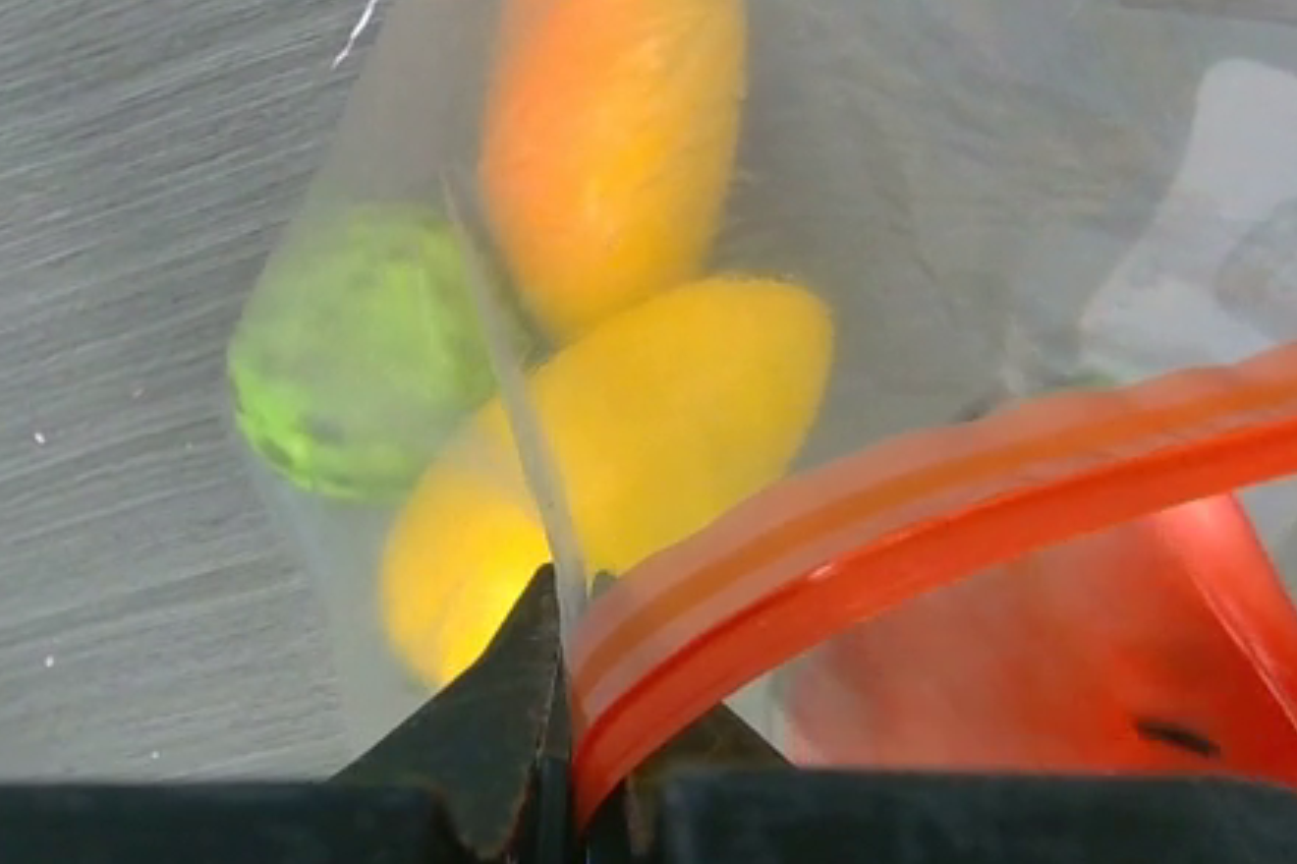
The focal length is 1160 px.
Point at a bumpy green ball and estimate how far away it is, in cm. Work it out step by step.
Position in the image: (355, 352)
Edge pixels: (326, 217), (387, 500)
Size in pixels = sqrt((387 - 326)^2 + (500 - 217)^2) = 289 px
True size: about 8.5 cm
Distance from the camera = focal length * true size / size in pixels = 1160 * 8.5 / 289 = 34.1 cm
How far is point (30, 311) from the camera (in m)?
0.352
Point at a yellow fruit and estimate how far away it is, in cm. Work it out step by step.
Position in the image: (617, 72)
Edge pixels: (494, 73), (738, 110)
Size in pixels = sqrt((738 - 494)^2 + (110 - 73)^2) = 247 px
True size: about 6.9 cm
Distance from the camera = focal length * true size / size in pixels = 1160 * 6.9 / 247 = 32.4 cm
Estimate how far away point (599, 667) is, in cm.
10.9
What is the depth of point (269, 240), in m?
0.339
